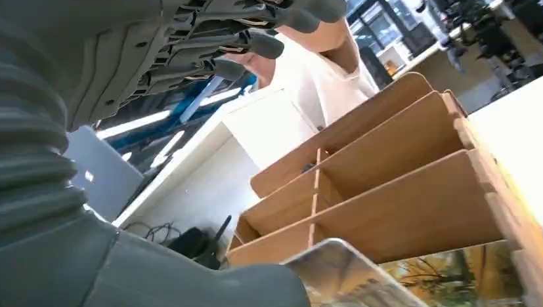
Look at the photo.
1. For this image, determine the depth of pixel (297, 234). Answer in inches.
about 6.9 in
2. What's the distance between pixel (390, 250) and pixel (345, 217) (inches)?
about 1.2 in
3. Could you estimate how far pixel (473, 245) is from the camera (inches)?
about 4.9 in
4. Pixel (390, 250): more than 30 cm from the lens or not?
no
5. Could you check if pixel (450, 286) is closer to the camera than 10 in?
yes
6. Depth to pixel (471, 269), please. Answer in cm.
about 11.3 cm
